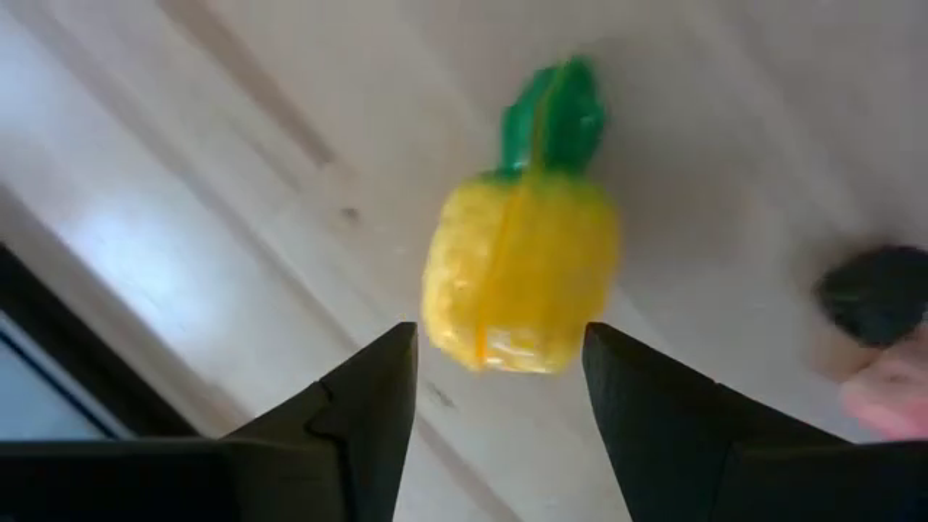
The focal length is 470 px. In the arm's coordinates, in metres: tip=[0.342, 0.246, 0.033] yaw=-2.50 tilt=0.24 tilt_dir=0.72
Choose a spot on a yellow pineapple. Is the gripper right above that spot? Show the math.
Yellow pineapple: at (522, 268)
Spot straight below the gripper: (511, 345)
Offset right in the picture ≈ 0.001 m
Offset up in the picture ≈ 0.018 m
Picture right, in the arm's axes = (cos(yaw), sin(yaw)) = (cos(-2.50), sin(-2.50)) = (-0.801, -0.598)
Picture up, in the arm's axes = (-sin(yaw), cos(yaw)) = (0.598, -0.801)
Move = offset right · picture right + offset up · picture up = 0.001 · (-0.801, -0.598) + 0.018 · (0.598, -0.801) = (0.010, -0.015) m
Goal = tip + move = (0.342, 0.246) + (0.010, -0.015) = (0.352, 0.231) m
Length of the move = √(0.010² + (-0.015)²) = 0.018 m
Lined up (within 0.02 m)? 0.018 < 0.02, so yes
